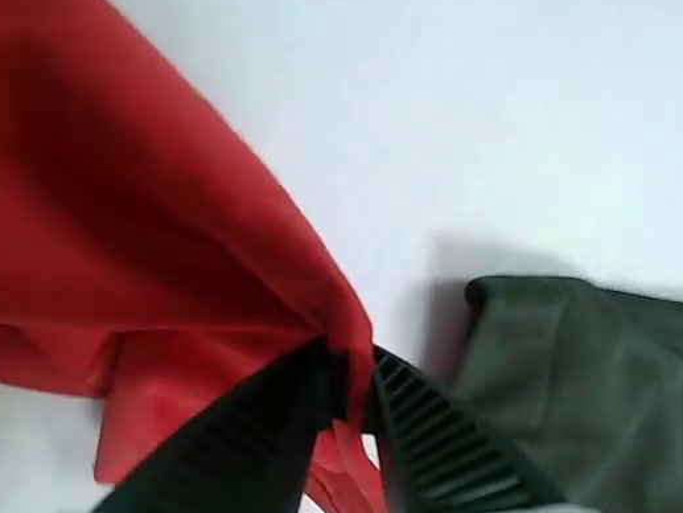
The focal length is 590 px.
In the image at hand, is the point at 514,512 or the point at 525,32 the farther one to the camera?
the point at 525,32

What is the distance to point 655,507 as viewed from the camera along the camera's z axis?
255 mm

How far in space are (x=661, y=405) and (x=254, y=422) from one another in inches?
8.82

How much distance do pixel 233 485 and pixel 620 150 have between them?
25.8 centimetres

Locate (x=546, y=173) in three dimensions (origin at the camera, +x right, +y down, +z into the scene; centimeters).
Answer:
(9.6, -3.9, 27.5)

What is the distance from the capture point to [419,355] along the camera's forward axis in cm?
26.3

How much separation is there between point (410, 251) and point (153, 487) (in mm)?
189

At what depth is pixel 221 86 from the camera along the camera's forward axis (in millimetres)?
255

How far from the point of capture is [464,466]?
92 millimetres

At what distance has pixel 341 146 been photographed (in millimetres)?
262

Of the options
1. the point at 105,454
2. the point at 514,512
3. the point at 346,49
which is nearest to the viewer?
the point at 514,512

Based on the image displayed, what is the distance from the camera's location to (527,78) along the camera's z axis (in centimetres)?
27.6

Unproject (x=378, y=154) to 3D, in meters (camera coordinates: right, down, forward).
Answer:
(0.016, -0.045, 0.264)

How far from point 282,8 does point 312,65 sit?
27 mm

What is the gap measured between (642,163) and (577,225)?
1.82 inches

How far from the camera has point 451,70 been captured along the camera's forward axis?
10.65 inches

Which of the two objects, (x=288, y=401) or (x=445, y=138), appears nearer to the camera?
(x=288, y=401)

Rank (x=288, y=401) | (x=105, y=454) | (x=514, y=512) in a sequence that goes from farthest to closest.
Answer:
1. (x=105, y=454)
2. (x=288, y=401)
3. (x=514, y=512)

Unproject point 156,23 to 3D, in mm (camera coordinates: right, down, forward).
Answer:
(-75, -95, 253)

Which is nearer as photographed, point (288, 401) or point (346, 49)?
point (288, 401)

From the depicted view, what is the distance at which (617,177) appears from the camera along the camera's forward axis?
0.280m

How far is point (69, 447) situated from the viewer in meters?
0.242

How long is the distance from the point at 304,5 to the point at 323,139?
5.8 centimetres
